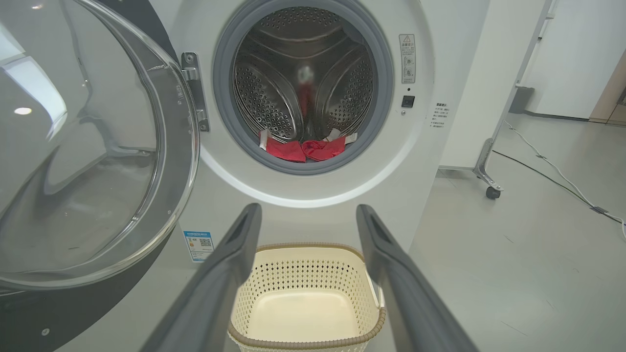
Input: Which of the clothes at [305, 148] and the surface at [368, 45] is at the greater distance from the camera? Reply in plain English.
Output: Between the clothes at [305, 148] and the surface at [368, 45], the greater distance from the camera belongs to the clothes at [305, 148].
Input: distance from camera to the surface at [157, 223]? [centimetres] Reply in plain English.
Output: From the lens, the surface at [157, 223] is about 29.5 cm away.
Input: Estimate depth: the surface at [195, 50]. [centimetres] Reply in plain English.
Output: The range from the camera to the surface at [195, 50] is 38.0 cm.
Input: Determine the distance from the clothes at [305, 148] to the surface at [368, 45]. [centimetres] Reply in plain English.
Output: From the clothes at [305, 148] to the surface at [368, 45] it is 24.2 cm.
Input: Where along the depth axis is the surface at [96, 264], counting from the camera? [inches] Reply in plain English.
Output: Measured from the camera, the surface at [96, 264] is 8.8 in away.
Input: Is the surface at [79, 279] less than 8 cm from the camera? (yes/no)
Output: No
